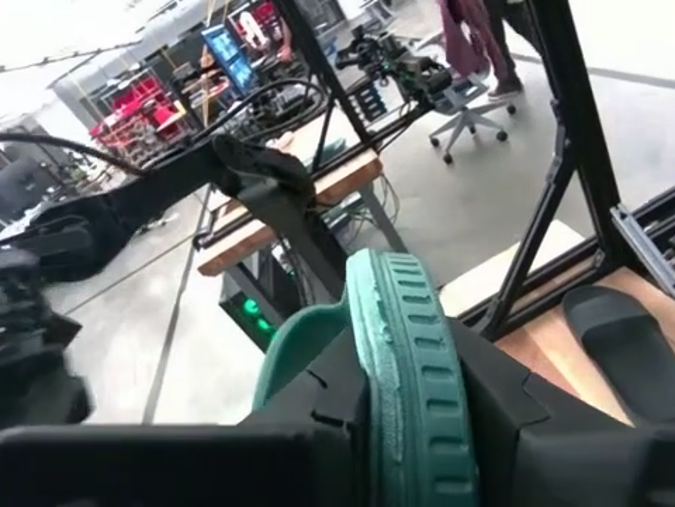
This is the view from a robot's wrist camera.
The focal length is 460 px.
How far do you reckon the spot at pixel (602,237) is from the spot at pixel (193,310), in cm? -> 350.0 centimetres
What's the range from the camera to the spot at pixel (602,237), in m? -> The depth is 0.659 metres.
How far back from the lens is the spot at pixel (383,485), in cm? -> It's roughly 6.8 centimetres from the lens.
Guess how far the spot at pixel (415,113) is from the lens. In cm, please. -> The camera is 179.8 centimetres from the spot at pixel (415,113).
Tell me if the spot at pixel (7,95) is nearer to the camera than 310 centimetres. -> No
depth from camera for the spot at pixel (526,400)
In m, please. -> About 0.063 metres from the camera.
